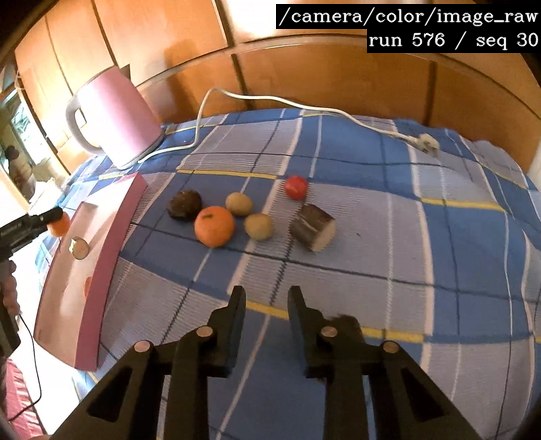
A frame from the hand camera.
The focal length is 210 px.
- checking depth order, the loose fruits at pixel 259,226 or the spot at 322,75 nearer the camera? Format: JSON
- {"estimate": "loose fruits at pixel 259,226"}
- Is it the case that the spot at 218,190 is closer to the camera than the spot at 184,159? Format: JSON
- {"estimate": true}
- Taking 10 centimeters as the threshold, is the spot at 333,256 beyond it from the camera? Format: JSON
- {"estimate": true}
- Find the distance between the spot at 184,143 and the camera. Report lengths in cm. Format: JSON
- {"estimate_cm": 36.0}
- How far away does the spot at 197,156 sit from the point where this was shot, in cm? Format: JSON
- {"estimate_cm": 30.8}
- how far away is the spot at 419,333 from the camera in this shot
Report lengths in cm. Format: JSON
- {"estimate_cm": 11.5}
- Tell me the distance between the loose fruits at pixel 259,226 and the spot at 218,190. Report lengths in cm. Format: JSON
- {"estimate_cm": 9.9}
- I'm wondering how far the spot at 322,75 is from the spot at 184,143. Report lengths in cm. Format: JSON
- {"estimate_cm": 29.7}
